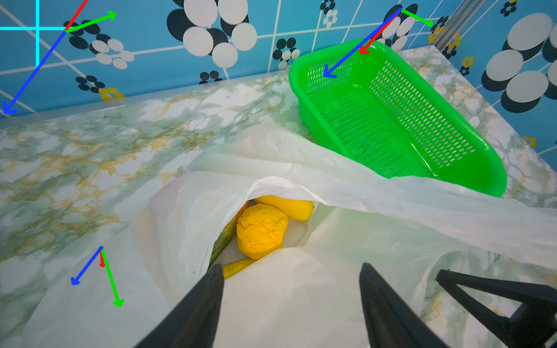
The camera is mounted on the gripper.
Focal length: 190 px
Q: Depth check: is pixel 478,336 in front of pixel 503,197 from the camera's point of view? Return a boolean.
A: True
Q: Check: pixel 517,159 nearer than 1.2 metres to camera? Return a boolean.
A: True
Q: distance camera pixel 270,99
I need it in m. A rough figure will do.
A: Around 0.44 metres.
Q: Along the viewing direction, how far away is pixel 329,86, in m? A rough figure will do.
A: 0.46 metres or so.
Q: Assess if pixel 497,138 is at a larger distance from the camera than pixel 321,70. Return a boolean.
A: True
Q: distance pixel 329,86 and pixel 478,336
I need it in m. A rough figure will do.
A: The distance is about 0.49 metres.
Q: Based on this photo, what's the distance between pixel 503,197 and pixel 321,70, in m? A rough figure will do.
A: Looks like 0.48 metres.
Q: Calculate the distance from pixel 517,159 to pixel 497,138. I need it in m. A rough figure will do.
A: That's roughly 0.06 metres.
